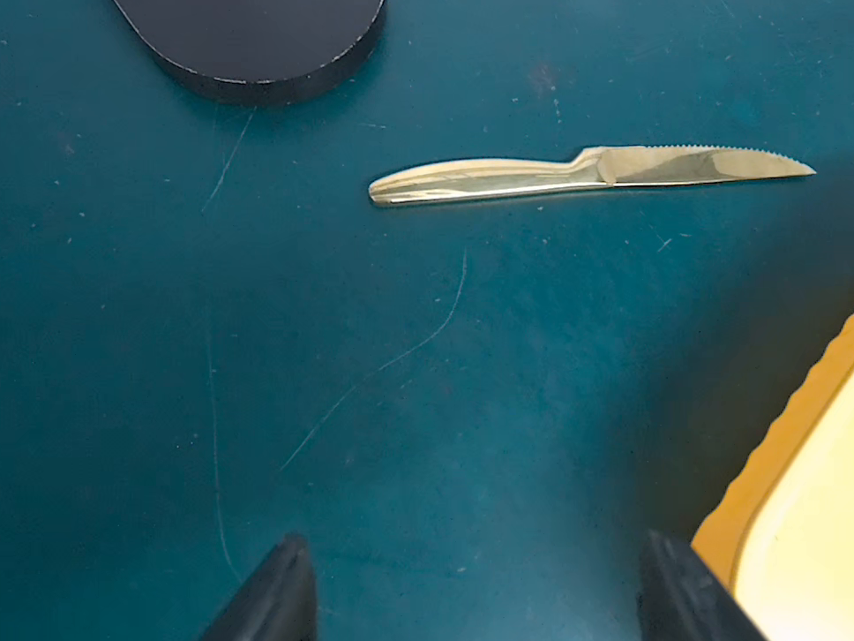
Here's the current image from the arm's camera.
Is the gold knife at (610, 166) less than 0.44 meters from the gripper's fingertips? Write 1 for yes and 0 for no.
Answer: 1
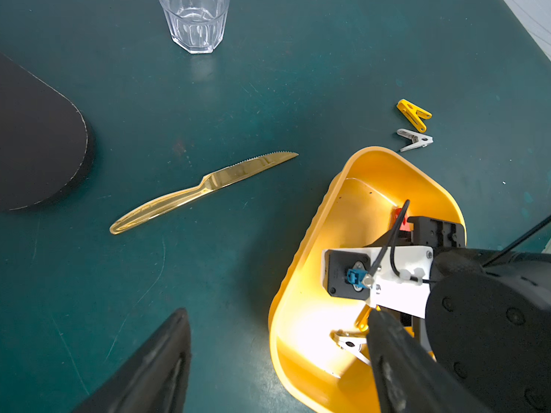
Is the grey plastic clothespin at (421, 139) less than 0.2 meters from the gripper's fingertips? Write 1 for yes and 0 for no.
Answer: 0
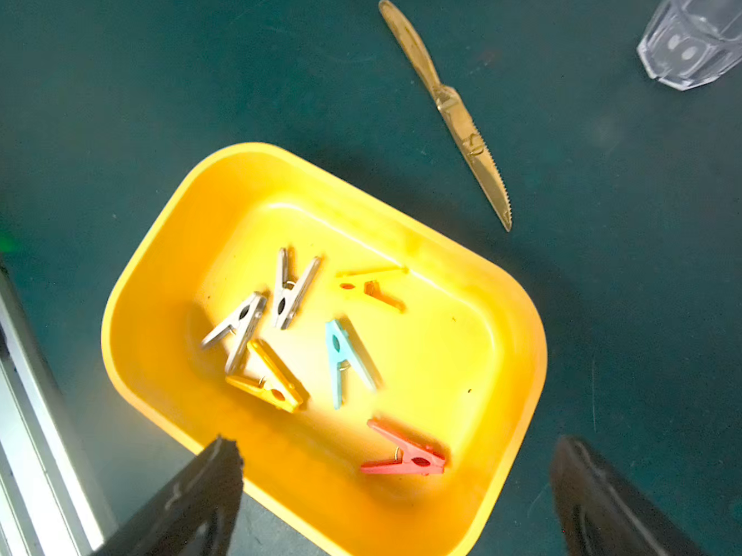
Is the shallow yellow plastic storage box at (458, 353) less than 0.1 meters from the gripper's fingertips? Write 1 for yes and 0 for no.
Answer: 0
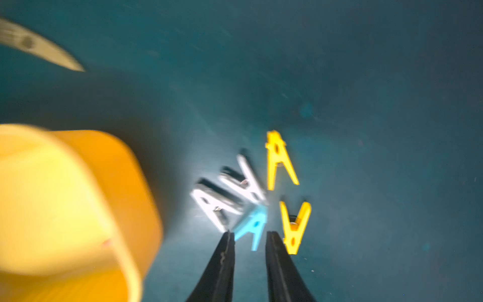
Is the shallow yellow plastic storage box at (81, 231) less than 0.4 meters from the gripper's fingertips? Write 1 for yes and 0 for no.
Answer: 1
